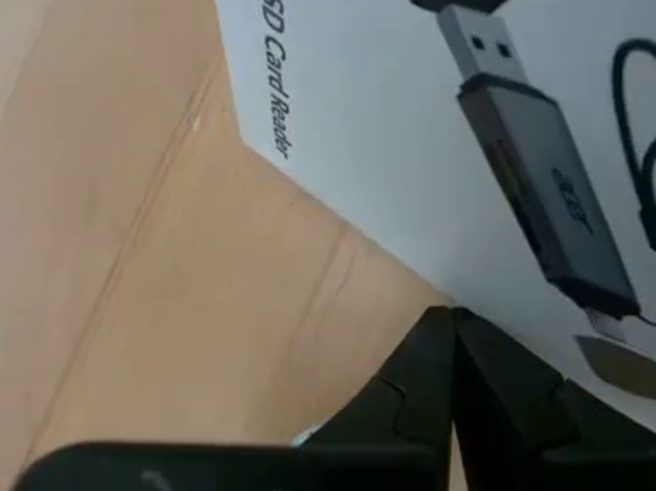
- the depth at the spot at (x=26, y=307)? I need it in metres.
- ~0.142 metres
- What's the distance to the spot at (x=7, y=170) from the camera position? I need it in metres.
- ~0.146 metres
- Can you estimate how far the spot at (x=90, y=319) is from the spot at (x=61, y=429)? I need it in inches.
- ~1.0 inches
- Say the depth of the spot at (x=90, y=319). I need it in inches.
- ~5.4 inches
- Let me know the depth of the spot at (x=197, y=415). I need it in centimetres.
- ~12.8 centimetres
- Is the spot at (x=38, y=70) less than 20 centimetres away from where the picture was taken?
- yes
